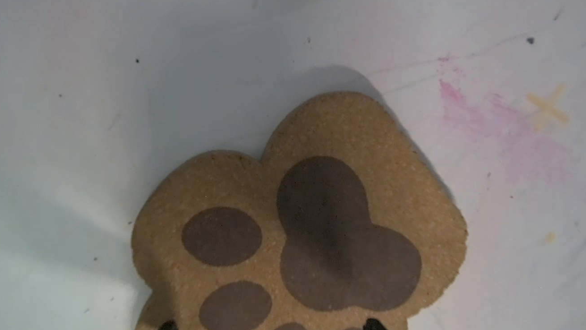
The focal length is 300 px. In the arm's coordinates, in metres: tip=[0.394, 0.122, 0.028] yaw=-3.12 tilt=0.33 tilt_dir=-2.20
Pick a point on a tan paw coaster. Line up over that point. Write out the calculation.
Tan paw coaster: at (296, 238)
Where the gripper would land: (263, 291)
Gap right in the image ≈ 0.012 m
Gap up in the image ≈ 0.018 m
Image right, in the arm's axes = (cos(yaw), sin(yaw)) = (cos(-3.12), sin(-3.12)) = (-1.000, -0.022)
Image up, in the arm's axes = (-sin(yaw), cos(yaw)) = (0.022, -1.000)
Move = gap right × image right + gap up × image up = 0.012 × (-1.000, -0.022) + 0.018 × (0.022, -1.000) = (-0.012, -0.018) m
Target = tip + move = (0.394, 0.122) + (-0.012, -0.018) = (0.382, 0.104) m
Distance to move = √((-0.012)² + (-0.018)²) = 0.022 m
Lined up before the move (within 0.02 m)? 0.022 ≥ 0.02, so no
